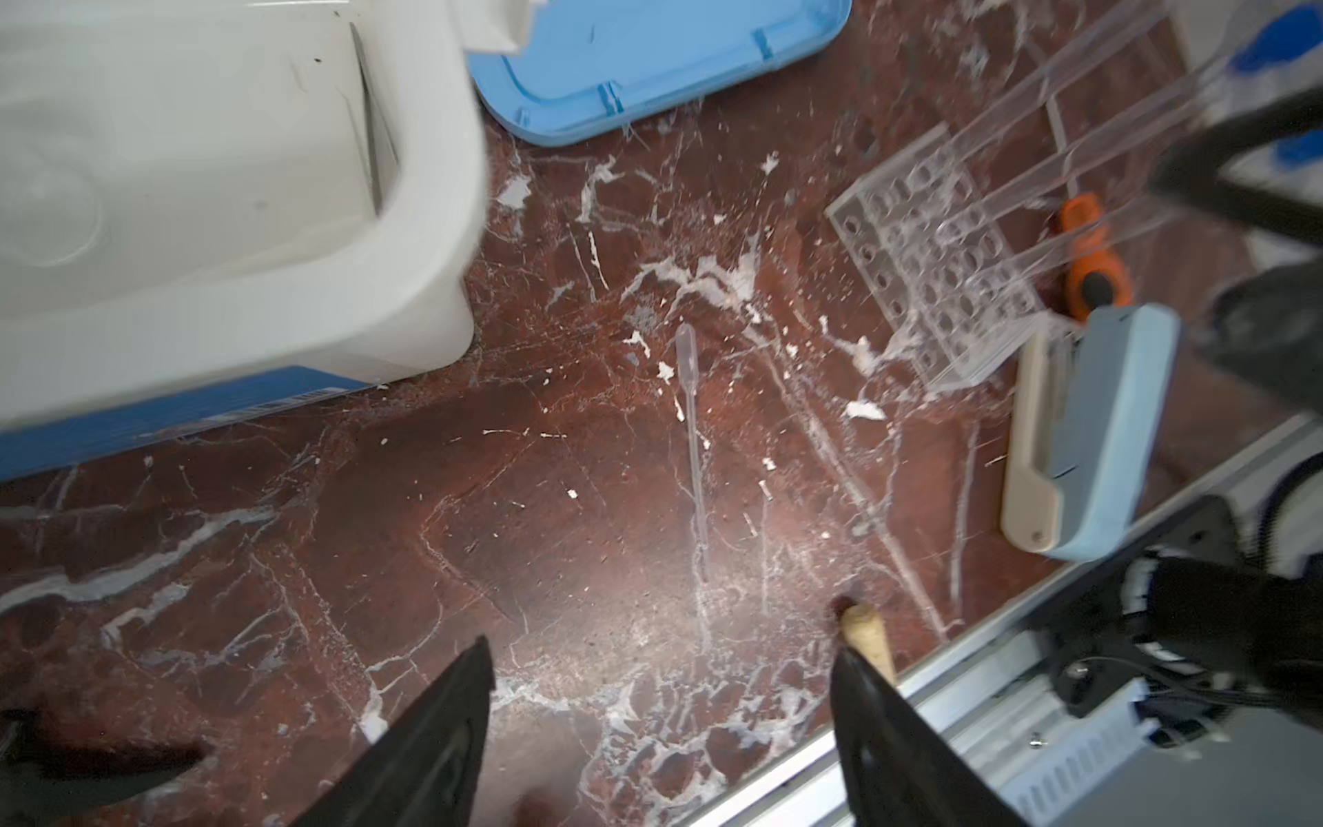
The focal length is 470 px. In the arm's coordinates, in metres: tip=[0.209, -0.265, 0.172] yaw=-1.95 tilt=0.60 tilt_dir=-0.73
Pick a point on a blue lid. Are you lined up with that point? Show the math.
Blue lid: pixel (613, 61)
Going straight down, the gripper lands at: (584, 543)
Error right in the image: about 0.012 m
Error up in the image: about 0.256 m
Image right, in the arm's axes = (cos(yaw), sin(yaw)) = (cos(-1.95), sin(-1.95)) = (-0.370, -0.929)
Image up, in the arm's axes = (-sin(yaw), cos(yaw)) = (0.929, -0.370)
Move = error right * image right + error up * image up = 0.012 * (-0.370, -0.929) + 0.256 * (0.929, -0.370) = (0.233, -0.106) m
Goal = tip + move = (0.209, -0.265) + (0.233, -0.106) = (0.442, -0.371) m
Length of the move = sqrt(0.233^2 + (-0.106)^2) = 0.256 m
Lined up (within 0.02 m)? 0.256 >= 0.02, so no
